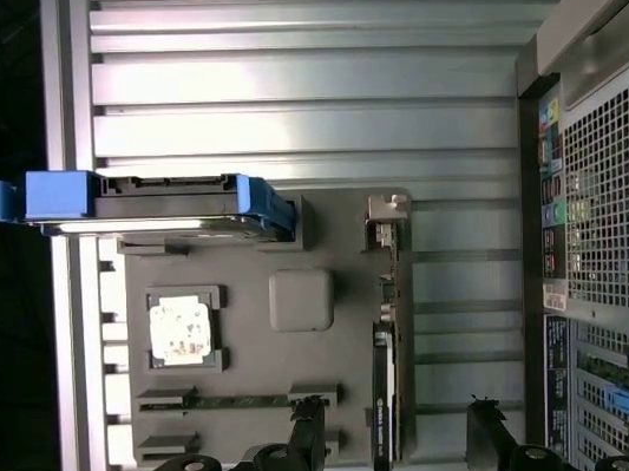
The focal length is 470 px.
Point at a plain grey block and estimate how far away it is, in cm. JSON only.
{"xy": [299, 293], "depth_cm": 21.5}
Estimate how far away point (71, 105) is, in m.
0.358
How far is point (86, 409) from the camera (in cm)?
36.1
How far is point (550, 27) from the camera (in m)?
0.285
